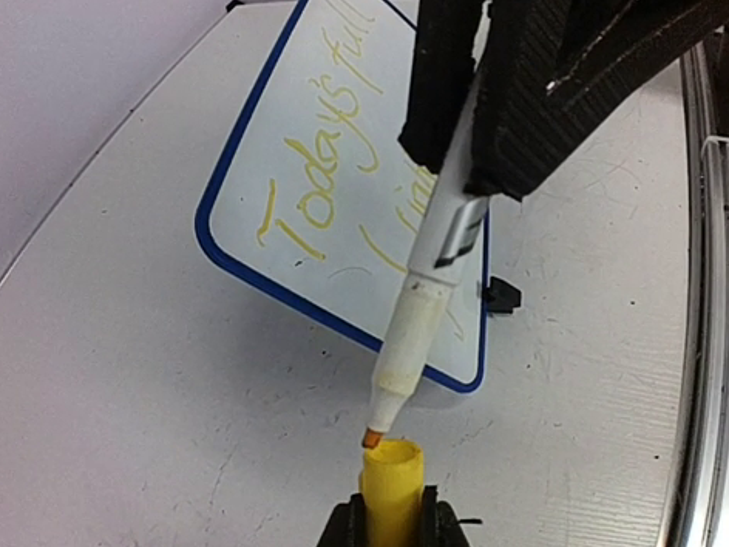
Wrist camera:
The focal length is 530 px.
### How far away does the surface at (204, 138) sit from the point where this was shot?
Around 23.7 inches.

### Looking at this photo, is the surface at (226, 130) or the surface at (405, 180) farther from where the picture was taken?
The surface at (226, 130).

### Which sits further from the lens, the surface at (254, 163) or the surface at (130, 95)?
The surface at (130, 95).

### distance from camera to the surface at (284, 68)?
Around 11.8 inches.

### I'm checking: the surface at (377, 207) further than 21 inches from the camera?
No.

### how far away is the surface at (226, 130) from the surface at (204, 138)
Around 1.1 inches.

